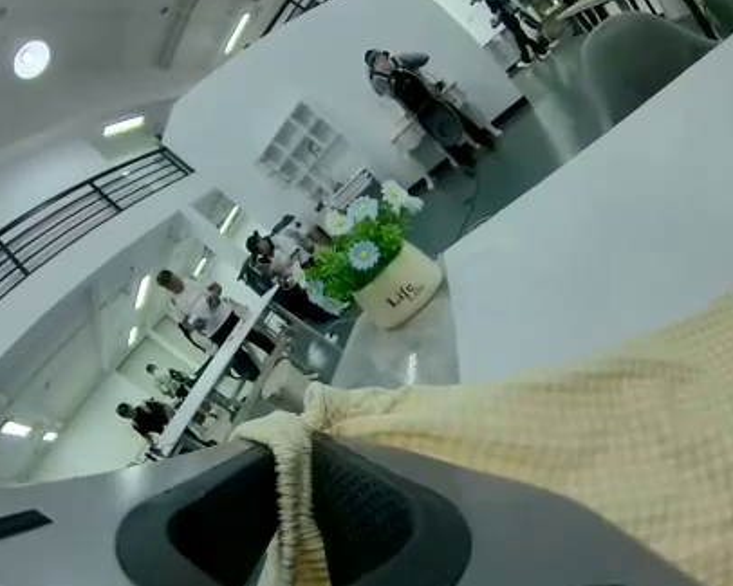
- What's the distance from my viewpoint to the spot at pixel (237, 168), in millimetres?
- 3650 millimetres
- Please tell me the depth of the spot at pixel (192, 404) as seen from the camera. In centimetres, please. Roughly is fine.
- 117 centimetres
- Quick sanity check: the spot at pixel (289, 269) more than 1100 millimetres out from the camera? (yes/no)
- Yes
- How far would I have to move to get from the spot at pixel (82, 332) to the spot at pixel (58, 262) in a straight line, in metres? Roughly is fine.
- 1.55 metres
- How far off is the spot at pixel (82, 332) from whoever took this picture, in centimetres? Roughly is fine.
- 262 centimetres
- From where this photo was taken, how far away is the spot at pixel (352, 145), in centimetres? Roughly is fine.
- 328 centimetres
